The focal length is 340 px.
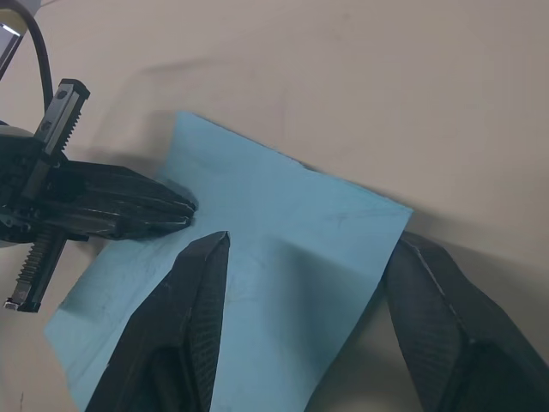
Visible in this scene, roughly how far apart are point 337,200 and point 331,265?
0.077 ft

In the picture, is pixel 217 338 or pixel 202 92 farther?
pixel 202 92

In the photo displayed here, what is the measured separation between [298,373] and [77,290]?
139 millimetres

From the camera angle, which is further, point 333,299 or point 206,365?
point 333,299

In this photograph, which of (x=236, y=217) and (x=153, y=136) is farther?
(x=153, y=136)

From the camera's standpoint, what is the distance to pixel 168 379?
0.058m

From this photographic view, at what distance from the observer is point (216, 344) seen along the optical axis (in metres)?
0.079

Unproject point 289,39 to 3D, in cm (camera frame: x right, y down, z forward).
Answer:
(0.7, -8.2, 16.6)

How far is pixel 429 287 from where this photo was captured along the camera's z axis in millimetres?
69

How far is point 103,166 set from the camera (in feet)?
0.521

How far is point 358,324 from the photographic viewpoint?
0.098 metres

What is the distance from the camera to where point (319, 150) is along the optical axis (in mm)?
132

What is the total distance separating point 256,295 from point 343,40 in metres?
0.114

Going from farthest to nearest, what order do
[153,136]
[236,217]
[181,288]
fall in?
[153,136]
[236,217]
[181,288]

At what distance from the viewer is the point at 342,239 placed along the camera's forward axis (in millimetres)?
100

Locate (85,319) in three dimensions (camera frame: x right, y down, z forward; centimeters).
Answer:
(-9.8, 6.0, 17.1)

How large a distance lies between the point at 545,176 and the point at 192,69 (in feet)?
0.599

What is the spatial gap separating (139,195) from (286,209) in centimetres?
6.9

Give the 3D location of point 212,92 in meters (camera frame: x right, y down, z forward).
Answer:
(-0.034, -0.061, 0.184)

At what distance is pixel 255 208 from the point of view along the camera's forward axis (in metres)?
0.135

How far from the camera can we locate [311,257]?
0.353 ft

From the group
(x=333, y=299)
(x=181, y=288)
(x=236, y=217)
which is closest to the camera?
(x=181, y=288)

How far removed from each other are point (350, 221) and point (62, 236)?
0.471 ft
